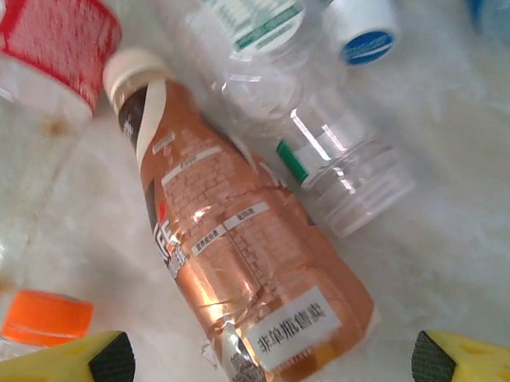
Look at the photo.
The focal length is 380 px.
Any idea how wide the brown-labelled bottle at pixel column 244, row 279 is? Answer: 2.1 inches.
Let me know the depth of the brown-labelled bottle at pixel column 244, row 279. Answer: 4.6 inches.
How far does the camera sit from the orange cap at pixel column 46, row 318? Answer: 5.5 inches.
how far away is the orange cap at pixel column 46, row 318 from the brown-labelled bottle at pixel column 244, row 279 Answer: 3.3 inches.
